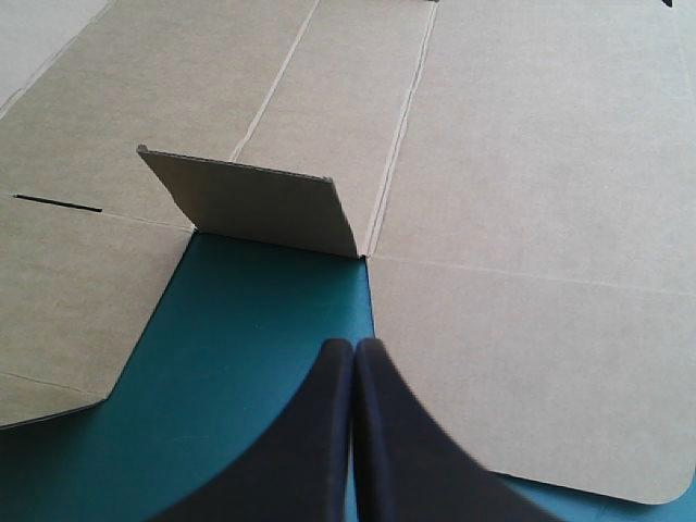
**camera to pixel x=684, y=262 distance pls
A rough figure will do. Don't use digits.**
two hundred ninety-six millimetres

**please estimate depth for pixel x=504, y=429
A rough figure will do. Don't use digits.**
two hundred forty-seven millimetres

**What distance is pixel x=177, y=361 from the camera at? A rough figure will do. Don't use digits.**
two hundred seventy-five millimetres

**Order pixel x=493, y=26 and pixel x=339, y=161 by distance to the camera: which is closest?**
pixel x=339, y=161

